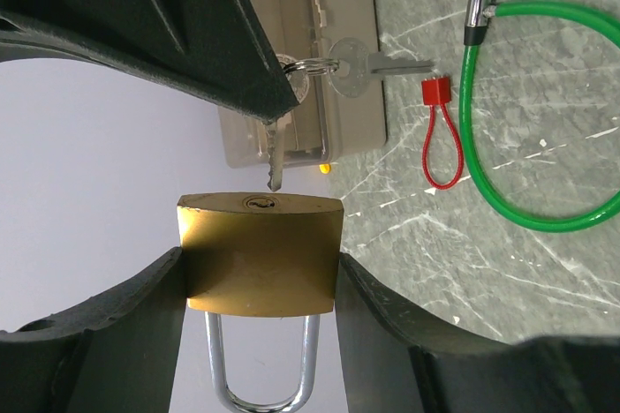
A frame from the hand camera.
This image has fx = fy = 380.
Question: Set the gripper width for the brass padlock at (259,238): how wide is it in mm? Leave out the unit.
Answer: 54

